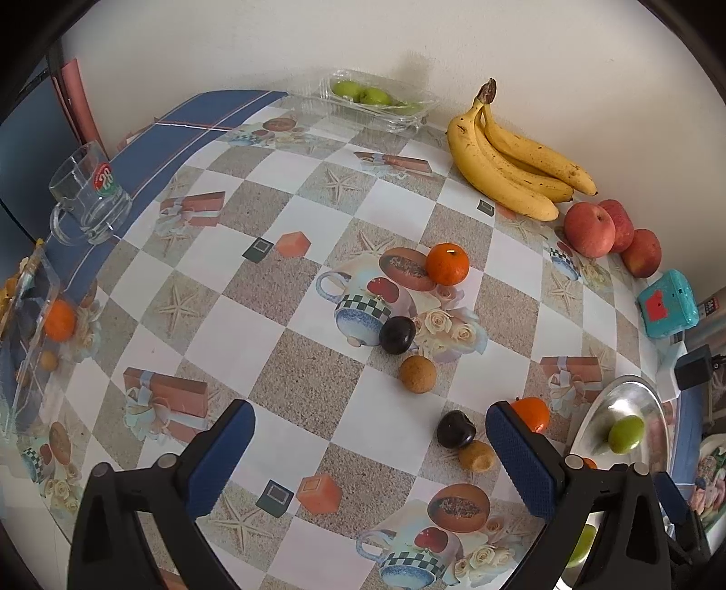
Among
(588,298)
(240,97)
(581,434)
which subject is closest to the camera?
(581,434)

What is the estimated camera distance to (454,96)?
0.294 meters

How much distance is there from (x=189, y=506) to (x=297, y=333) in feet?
0.513

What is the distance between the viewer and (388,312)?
21.5 cm

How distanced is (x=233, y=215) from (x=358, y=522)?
0.930 ft

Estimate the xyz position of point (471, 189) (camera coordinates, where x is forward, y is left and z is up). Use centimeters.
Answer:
(28.4, -12.1, 15.2)

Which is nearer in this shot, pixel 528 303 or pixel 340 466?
pixel 340 466

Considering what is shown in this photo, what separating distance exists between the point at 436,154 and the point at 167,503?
1.302ft

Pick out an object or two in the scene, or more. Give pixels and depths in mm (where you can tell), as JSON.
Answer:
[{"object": "half-hidden orange", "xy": [531, 413], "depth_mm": 164}, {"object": "dark plum", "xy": [455, 429], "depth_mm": 167}, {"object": "brown fruit", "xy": [418, 373], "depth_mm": 177}, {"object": "glass mug", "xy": [89, 191]}]

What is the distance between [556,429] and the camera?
0.621 ft

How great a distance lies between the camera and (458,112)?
12.34 inches

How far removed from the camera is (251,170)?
0.259 m

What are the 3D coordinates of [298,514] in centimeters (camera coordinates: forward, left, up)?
(15.1, 4.7, -13.2)

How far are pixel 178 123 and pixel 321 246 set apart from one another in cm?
42.7

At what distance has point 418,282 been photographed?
0.229 m

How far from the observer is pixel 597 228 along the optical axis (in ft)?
0.753

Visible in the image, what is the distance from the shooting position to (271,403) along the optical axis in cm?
18.0

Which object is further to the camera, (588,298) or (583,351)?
(588,298)
